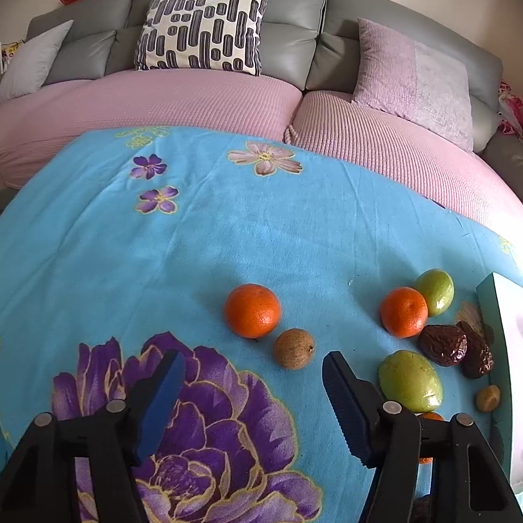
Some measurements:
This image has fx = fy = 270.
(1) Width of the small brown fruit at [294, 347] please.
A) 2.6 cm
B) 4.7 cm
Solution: A)
